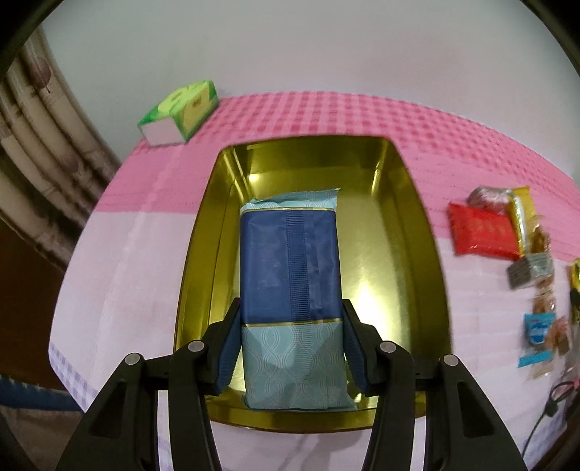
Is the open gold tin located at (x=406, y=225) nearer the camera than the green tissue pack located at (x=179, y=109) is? yes
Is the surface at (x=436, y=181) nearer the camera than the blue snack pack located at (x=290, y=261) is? no
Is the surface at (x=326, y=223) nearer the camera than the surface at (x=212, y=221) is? yes
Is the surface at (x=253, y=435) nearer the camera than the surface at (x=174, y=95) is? yes
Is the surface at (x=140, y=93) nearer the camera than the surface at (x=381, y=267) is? no
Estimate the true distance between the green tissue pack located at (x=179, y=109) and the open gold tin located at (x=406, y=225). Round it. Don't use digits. thirty-four centimetres
